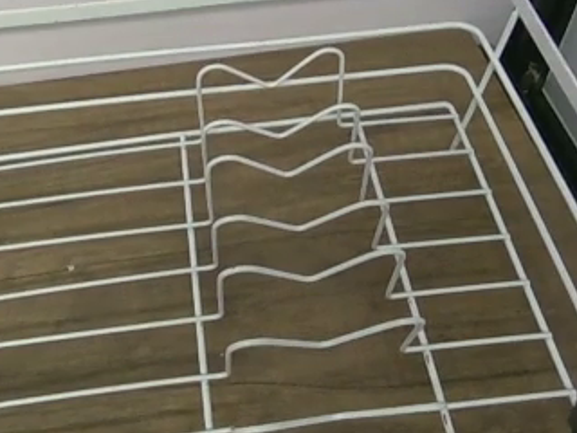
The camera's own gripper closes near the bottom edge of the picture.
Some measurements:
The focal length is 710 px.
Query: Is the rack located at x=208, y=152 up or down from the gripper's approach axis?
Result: Down
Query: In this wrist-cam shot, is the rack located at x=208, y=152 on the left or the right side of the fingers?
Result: Left
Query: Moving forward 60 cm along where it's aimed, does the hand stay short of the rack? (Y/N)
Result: N
